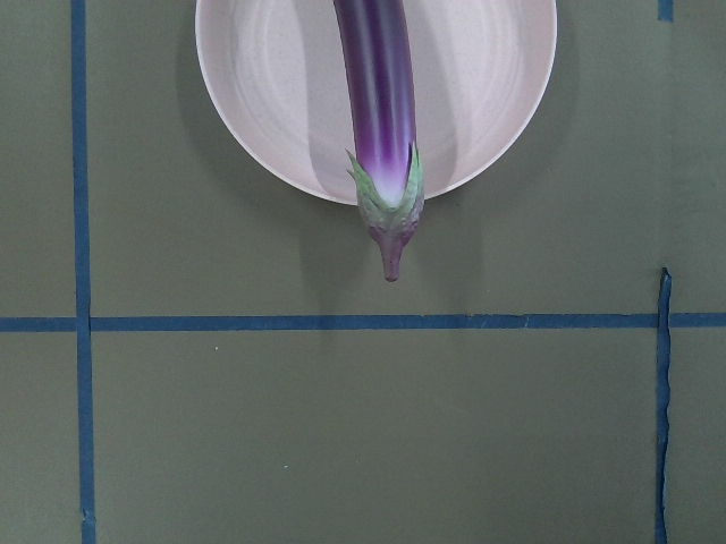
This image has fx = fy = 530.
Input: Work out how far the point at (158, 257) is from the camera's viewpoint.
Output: approx. 14.4 inches
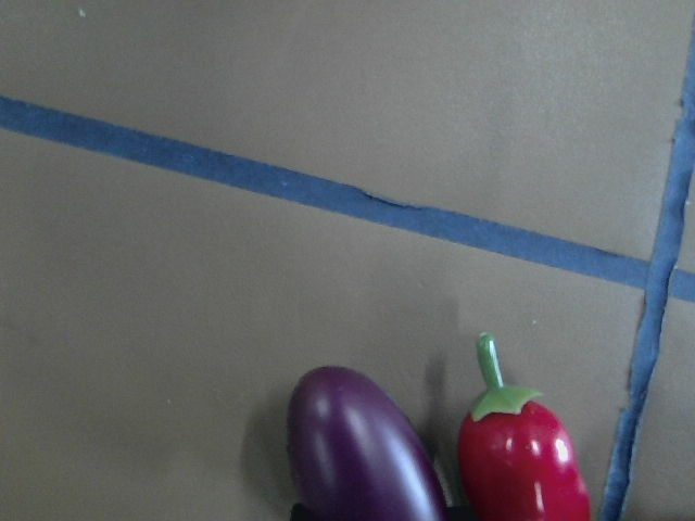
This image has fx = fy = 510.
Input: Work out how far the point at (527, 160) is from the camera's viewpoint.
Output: approx. 6.8 inches
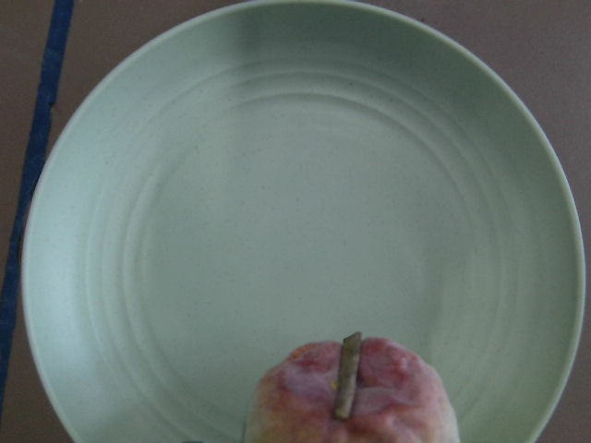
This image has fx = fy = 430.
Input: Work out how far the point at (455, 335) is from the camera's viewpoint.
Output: approx. 7.4 inches
